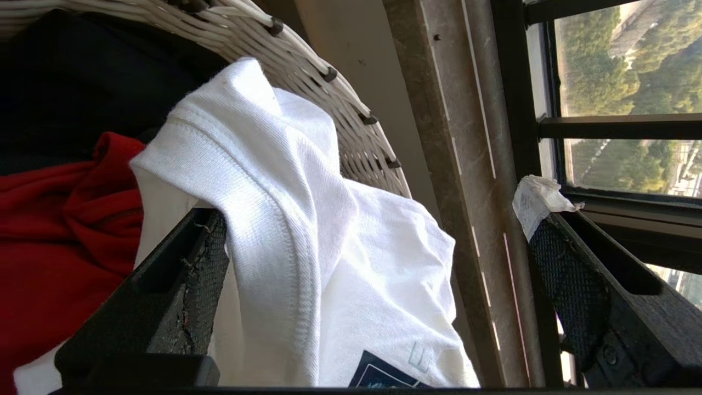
**which of the black garment at x=71, y=82 and the spot at x=429, y=94 does the camera see from farther away
Reply in plain English.**
Comparing the spot at x=429, y=94 and the black garment at x=71, y=82, the more distant object is the spot at x=429, y=94.

**Guess how far the spot at x=78, y=101 is from the lens. Reply in plain English.**
The distance from the camera to the spot at x=78, y=101 is 0.180 meters.

**How far apart are the spot at x=496, y=101 and the spot at x=78, y=101 in real space, point to point? Reply in plain English.**
The spot at x=496, y=101 and the spot at x=78, y=101 sit about 0.420 meters from each other.

**how far the black garment at x=71, y=82 from the spot at x=464, y=322
Reply in plain English.**
The estimated distance from the spot at x=464, y=322 to the black garment at x=71, y=82 is 0.614 meters.

**By what amount is the spot at x=464, y=322 deeper than the spot at x=534, y=117? Reply in plain English.**
In this image, the spot at x=464, y=322 is behind the spot at x=534, y=117 by roughly 0.199 meters.

**What's the distance to the spot at x=559, y=218 from the camera position? Reply in plain English.**
Seen from the camera, the spot at x=559, y=218 lies at a depth of 0.099 meters.

**From the viewpoint of this shot, is the spot at x=496, y=101 under 0.2 meters away? Return a boolean.**
false

